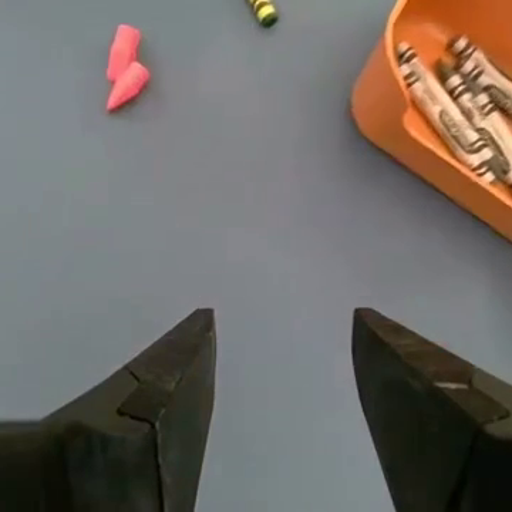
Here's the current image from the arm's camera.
[request] To get closer to the crayon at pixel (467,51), which way should the gripper slide sideways in the camera's view, right or left?
[reply] right
[request] Which direction, left or right, do you sweep the crayon to get it closer to the gripper, as the camera sees it?
[reply] left
